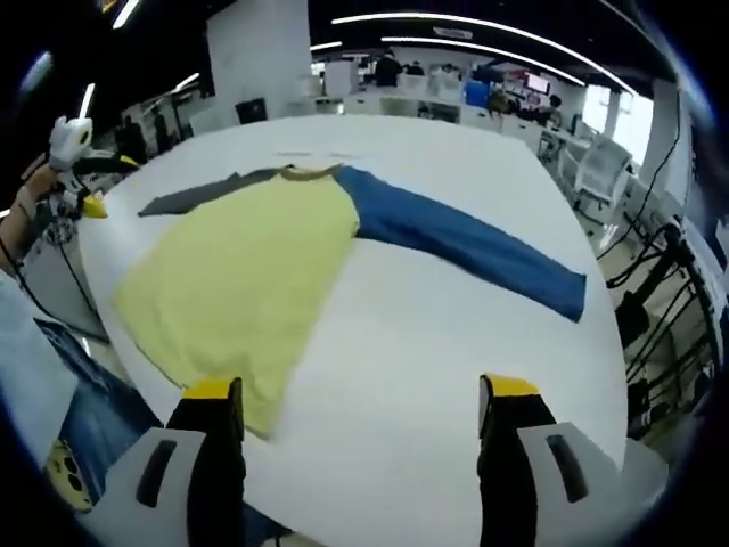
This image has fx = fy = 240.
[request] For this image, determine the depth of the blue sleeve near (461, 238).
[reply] about 27.3 cm
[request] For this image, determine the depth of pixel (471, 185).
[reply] about 39.0 cm
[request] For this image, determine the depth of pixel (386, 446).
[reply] about 13.2 cm
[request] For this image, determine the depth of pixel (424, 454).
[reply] about 12.5 cm
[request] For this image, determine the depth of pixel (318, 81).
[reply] about 204.1 cm
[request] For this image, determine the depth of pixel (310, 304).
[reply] about 21.5 cm
